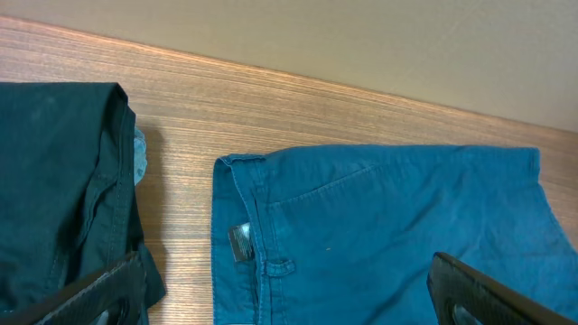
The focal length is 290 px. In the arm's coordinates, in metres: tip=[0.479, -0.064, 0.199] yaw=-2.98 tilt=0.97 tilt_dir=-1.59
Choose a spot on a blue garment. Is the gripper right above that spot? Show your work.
Blue garment: pixel (354, 208)
Where the gripper would land: (232, 299)
Gap right in the picture: about 0.132 m
Gap up in the picture: about 0.099 m
Picture right, in the arm's axes = (cos(yaw), sin(yaw)) = (cos(-2.98), sin(-2.98)) = (-0.987, -0.161)
Picture up, in the arm's axes = (-sin(yaw), cos(yaw)) = (0.161, -0.987)
Move = gap right * picture right + gap up * picture up = 0.132 * (-0.987, -0.161) + 0.099 * (0.161, -0.987) = (-0.114, -0.119) m
Target = tip + move = (0.479, -0.064) + (-0.114, -0.119) = (0.365, -0.183) m
Length of the move = sqrt((-0.114)^2 + (-0.119)^2) = 0.165 m
Lined up (within 0.02 m)? 0.165 >= 0.02, so no
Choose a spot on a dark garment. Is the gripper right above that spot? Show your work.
Dark garment: pixel (70, 229)
Where the gripper would land: (232, 299)
Gap right in the picture: about -0.130 m
Gap up in the picture: about 0.042 m
Picture right, in the arm's axes = (cos(yaw), sin(yaw)) = (cos(-2.98), sin(-2.98)) = (-0.987, -0.161)
Picture up, in the arm's axes = (-sin(yaw), cos(yaw)) = (0.161, -0.987)
Move = gap right * picture right + gap up * picture up = -0.130 * (-0.987, -0.161) + 0.042 * (0.161, -0.987) = (0.135, -0.021) m
Target = tip + move = (0.479, -0.064) + (0.135, -0.021) = (0.614, -0.085) m
Length of the move = sqrt(0.135^2 + (-0.021)^2) = 0.137 m
Lined up (within 0.02 m)? 0.137 >= 0.02, so no
